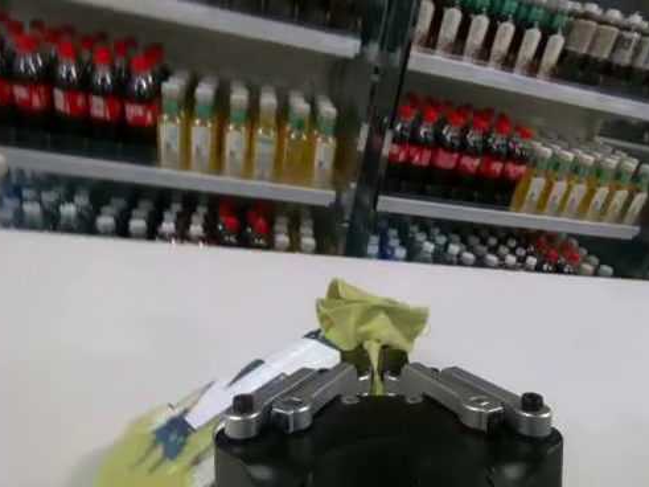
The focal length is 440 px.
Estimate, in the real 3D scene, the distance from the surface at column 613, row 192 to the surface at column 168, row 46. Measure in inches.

53.3 in

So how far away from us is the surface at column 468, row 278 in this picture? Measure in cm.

64.5 cm

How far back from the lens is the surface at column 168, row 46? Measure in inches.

47.9 in

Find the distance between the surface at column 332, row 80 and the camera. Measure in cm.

127.8 cm

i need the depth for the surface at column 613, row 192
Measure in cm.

126.3 cm

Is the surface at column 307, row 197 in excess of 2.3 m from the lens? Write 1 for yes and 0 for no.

0

